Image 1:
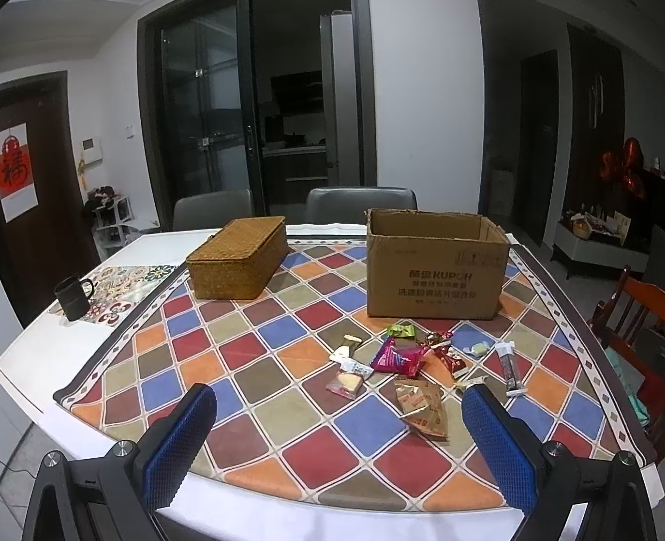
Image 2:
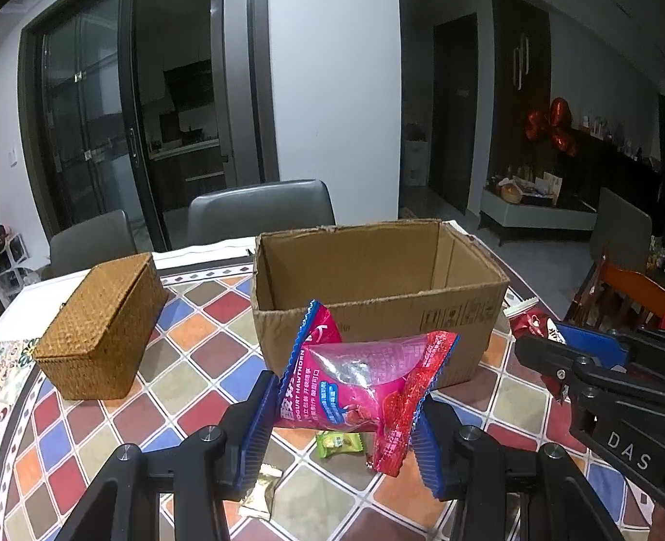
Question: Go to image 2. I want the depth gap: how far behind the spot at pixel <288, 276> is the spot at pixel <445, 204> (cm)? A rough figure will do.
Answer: Around 265 cm deeper.

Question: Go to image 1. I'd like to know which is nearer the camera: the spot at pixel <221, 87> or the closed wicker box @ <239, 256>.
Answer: The closed wicker box @ <239, 256>, by the look of it.

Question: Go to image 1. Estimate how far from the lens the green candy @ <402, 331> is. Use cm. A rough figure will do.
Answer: Approximately 45 cm.

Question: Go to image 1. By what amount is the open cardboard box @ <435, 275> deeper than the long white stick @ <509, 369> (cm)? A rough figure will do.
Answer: The gap is 10 cm.

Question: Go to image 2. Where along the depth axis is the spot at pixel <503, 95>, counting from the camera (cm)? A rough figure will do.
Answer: 183 cm.

